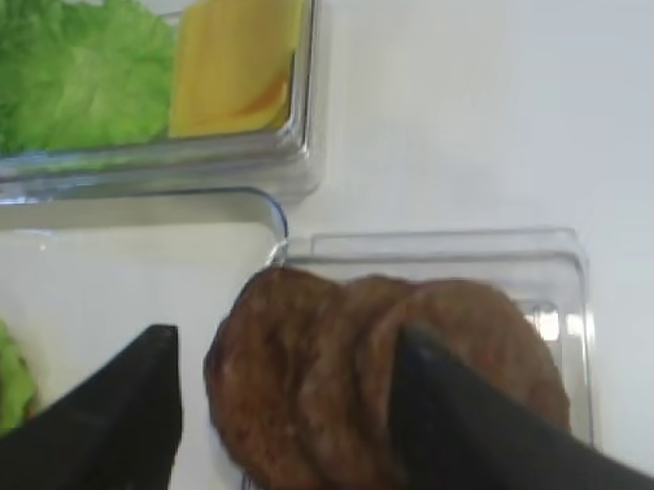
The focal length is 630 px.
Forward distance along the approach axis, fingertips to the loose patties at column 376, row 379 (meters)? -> 0.106
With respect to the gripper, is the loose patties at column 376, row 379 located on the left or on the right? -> right
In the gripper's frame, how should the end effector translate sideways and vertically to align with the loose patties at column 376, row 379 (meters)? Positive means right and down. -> 0.036, 0.073
